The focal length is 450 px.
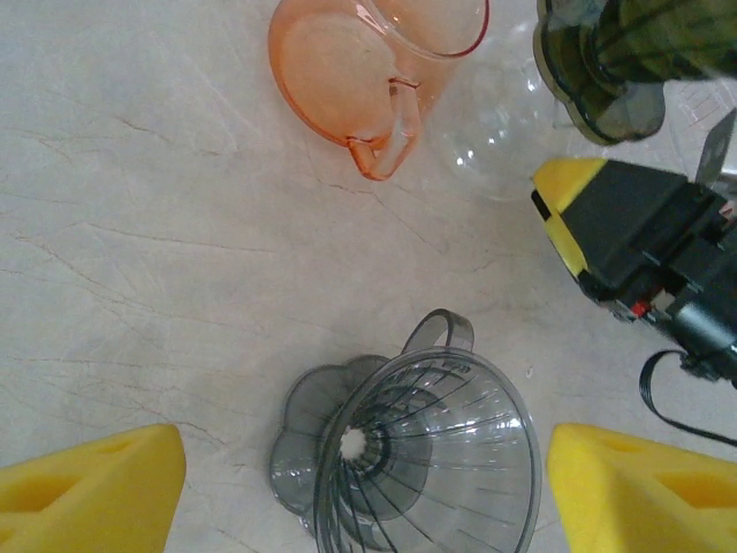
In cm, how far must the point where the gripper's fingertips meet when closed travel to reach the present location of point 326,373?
14.2

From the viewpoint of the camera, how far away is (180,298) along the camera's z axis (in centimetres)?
21.7

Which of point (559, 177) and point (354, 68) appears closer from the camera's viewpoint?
point (559, 177)

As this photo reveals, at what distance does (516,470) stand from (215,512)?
0.140 meters

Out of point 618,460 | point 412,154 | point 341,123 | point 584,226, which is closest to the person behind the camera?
point 618,460

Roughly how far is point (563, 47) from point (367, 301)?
162 mm

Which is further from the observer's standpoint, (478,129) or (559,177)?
(478,129)

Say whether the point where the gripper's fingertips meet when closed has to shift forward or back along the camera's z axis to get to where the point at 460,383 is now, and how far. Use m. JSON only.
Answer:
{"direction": "forward", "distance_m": 0.105}

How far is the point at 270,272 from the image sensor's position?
0.239m

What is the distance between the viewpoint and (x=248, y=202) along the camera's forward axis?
0.782ft

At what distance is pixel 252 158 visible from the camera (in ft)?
0.796

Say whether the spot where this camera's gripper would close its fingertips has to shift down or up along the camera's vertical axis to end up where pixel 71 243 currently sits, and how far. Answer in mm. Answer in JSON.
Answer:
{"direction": "up", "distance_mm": 51}

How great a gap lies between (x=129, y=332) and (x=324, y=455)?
0.110m

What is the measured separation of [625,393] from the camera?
35.2 cm

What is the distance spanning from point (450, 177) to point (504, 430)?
168 millimetres

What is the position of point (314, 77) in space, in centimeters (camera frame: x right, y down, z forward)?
(-2.8, -11.8, 26.6)

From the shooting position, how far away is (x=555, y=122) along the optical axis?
0.357 m

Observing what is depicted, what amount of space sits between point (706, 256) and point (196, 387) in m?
0.245

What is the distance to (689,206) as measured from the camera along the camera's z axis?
215 millimetres

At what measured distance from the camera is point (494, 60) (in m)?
0.335

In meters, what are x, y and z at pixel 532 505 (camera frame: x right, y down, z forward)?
(0.073, 0.097, 0.191)

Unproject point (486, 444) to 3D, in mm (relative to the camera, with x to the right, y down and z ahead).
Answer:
(57, 76, 207)

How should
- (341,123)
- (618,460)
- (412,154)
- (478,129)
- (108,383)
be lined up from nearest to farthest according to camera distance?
(618,460) → (108,383) → (341,123) → (412,154) → (478,129)

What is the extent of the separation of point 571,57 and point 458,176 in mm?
103

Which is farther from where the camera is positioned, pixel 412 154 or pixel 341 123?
pixel 412 154

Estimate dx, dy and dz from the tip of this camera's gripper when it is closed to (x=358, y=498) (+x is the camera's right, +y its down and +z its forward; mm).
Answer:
(-2, 71, 125)

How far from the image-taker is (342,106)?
27.1cm
